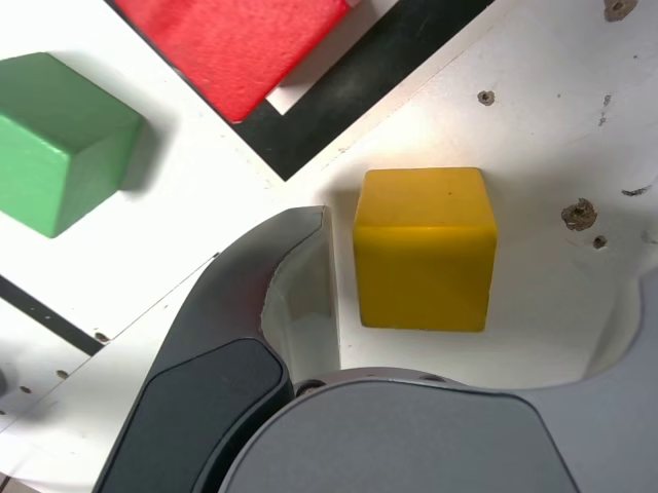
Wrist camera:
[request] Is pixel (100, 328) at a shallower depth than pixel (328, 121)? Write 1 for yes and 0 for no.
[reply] 0
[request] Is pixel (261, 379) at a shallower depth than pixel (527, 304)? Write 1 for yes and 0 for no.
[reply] 1
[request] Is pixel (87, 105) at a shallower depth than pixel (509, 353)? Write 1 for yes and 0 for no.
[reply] 1
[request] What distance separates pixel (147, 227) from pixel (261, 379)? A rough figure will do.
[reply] 0.14 m
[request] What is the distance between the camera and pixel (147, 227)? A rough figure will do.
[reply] 0.18 m
